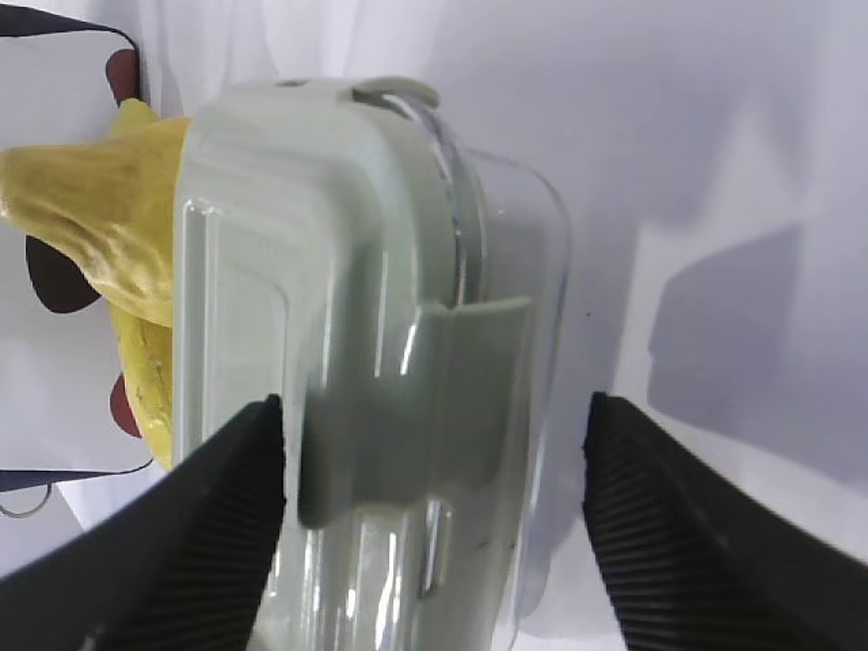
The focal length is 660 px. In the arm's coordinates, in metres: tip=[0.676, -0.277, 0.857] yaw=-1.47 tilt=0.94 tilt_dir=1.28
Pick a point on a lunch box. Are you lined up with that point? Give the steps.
Lunch box: pixel (366, 273)
Where the gripper would land if lowered vertically: (430, 440)
Offset right in the picture ~ 0.004 m
Offset up in the picture ~ 0.032 m
Picture right, in the arm's axes = (cos(yaw), sin(yaw)) = (cos(-1.47), sin(-1.47)) = (0.101, -0.995)
Picture up, in the arm's axes = (-sin(yaw), cos(yaw)) = (0.995, 0.101)
Move = offset right * picture right + offset up * picture up = 0.004 * (0.101, -0.995) + 0.032 * (0.995, 0.101) = (0.032, -0.001) m
New position = tip + move = (0.676, -0.277) + (0.032, -0.001) = (0.708, -0.278) m
Length of the move = sqrt(0.032**2 + (-0.001)**2) = 0.032 m
Lined up (within 0.02 m)? 0.032 >= 0.02, so no
